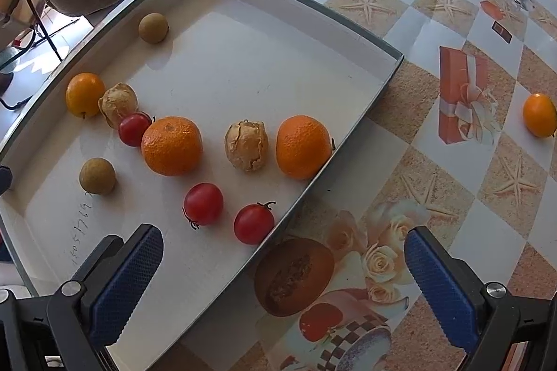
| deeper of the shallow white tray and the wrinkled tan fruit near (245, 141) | The shallow white tray |
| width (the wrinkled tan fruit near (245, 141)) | 1 inch |
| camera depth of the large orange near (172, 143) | 6 inches |
